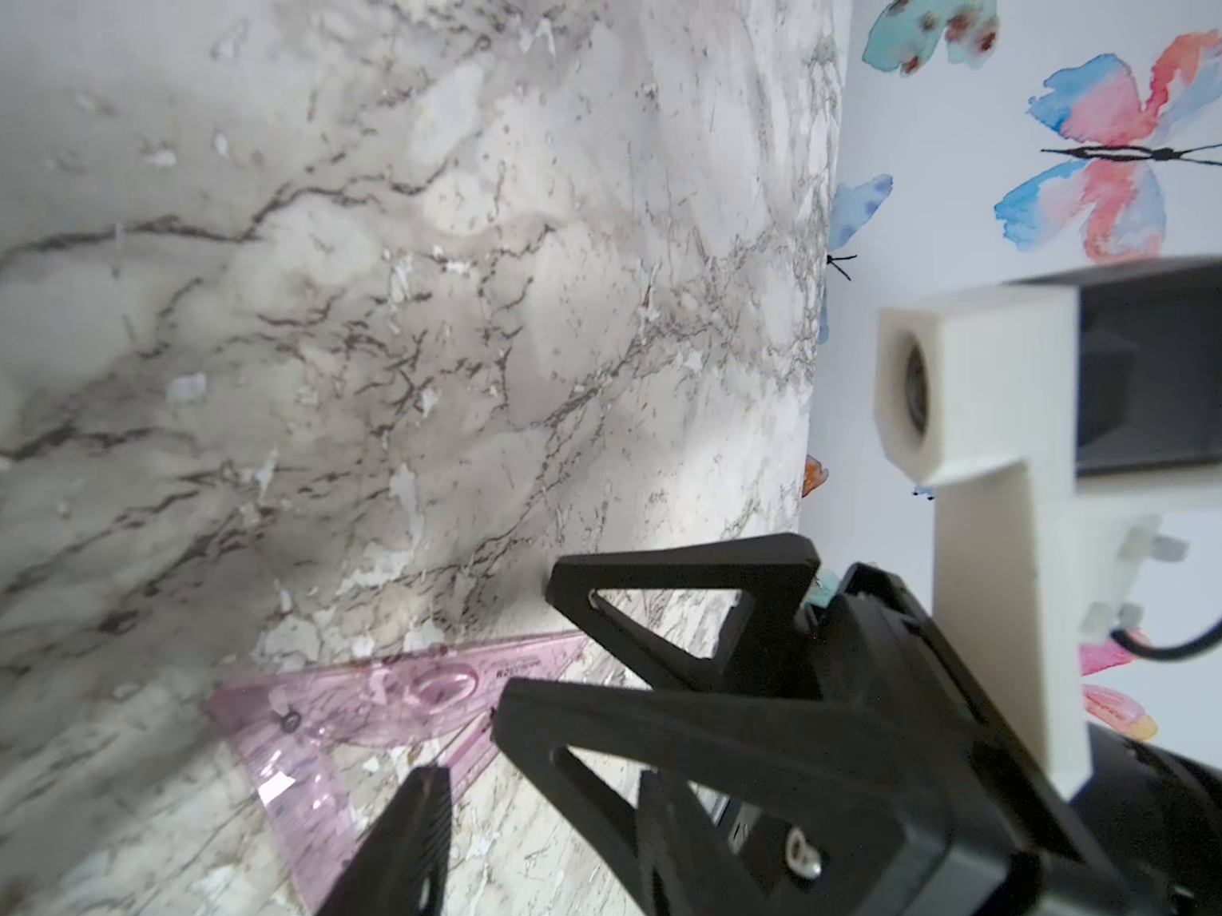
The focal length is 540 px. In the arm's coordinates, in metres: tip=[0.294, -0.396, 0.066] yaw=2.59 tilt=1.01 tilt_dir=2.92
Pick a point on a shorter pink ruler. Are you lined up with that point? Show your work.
Shorter pink ruler: at (400, 700)
Going straight down, the gripper lands at: (361, 701)
Error right in the image ≈ 0.011 m
Error up in the image ≈ -0.005 m
Image right, in the arm's axes = (cos(yaw), sin(yaw)) = (cos(2.59), sin(2.59)) = (-0.852, 0.524)
Image up, in the arm's axes = (-sin(yaw), cos(yaw)) = (-0.524, -0.852)
Move = error right · image right + error up · image up = 0.011 · (-0.852, 0.524) + (-0.005) · (-0.524, -0.852) = (-0.007, 0.010) m
New position = tip + move = (0.294, -0.396) + (-0.007, 0.010) = (0.287, -0.386) m
Length of the move = √((-0.007)² + 0.010²) = 0.012 m
Lined up (within 0.02 m)? 0.012 < 0.02, so yes
